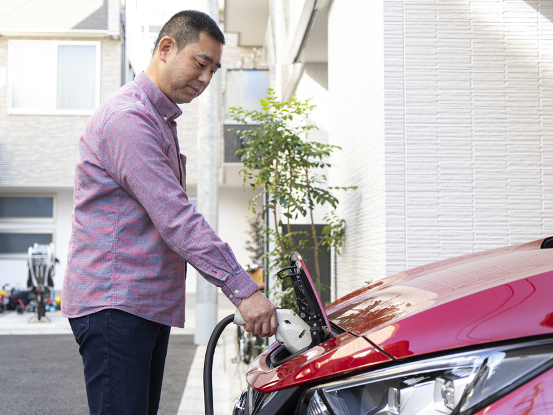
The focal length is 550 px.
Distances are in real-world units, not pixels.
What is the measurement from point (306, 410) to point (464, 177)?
284 cm

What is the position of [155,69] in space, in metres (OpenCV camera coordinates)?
(-0.37, -0.42, 1.67)

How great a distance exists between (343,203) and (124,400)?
3874 millimetres

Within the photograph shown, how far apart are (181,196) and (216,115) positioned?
24.4 ft

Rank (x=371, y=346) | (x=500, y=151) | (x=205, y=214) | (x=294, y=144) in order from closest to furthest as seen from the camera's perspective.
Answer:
(x=371, y=346) < (x=500, y=151) < (x=294, y=144) < (x=205, y=214)

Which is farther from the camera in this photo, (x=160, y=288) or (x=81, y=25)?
(x=81, y=25)

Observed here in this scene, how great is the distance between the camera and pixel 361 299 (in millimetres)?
1498

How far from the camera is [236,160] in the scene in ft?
38.1

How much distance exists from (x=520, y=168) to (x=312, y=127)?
1679 mm

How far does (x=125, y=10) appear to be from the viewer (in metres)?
14.4

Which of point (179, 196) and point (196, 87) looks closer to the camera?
point (179, 196)

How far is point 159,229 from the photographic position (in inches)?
55.1

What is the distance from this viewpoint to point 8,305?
13311 mm

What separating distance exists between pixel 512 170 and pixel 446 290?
272 cm

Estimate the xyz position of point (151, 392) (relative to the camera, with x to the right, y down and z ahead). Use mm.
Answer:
(-383, 565, 1669)

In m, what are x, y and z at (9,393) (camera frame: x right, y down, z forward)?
(-2.40, 1.67, 4.88)

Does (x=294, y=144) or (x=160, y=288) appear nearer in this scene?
(x=160, y=288)

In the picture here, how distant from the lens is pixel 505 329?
0.92 metres

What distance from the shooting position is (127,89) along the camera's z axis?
5.30 feet

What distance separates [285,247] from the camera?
528 cm

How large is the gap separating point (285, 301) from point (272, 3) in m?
5.30

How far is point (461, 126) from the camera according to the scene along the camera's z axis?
3.57 m

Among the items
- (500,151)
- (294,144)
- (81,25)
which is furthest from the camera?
(81,25)
